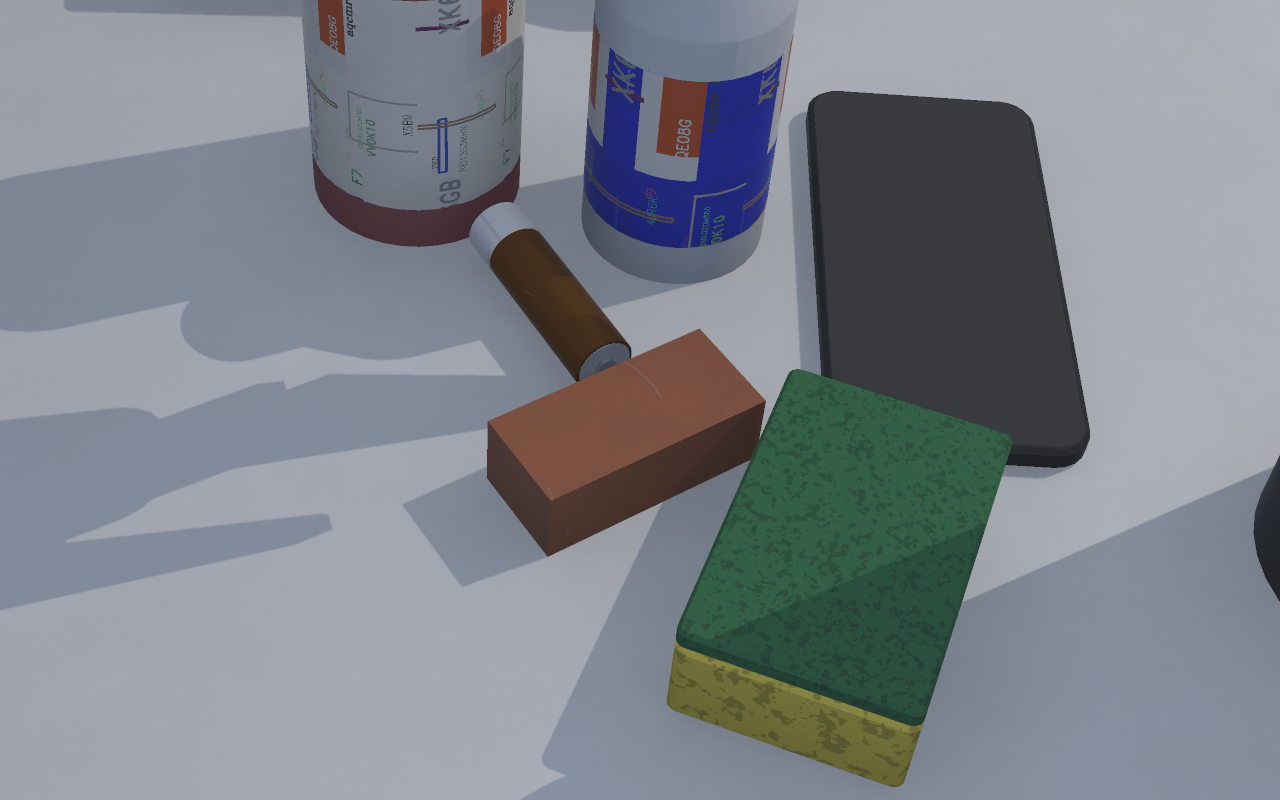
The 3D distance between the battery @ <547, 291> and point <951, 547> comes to 144 millimetres.
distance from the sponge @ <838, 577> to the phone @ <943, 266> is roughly 149 millimetres
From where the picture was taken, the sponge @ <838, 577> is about 469 millimetres away.
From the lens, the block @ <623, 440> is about 508 millimetres away.
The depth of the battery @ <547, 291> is 552 millimetres.
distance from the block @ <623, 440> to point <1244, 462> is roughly 182 millimetres
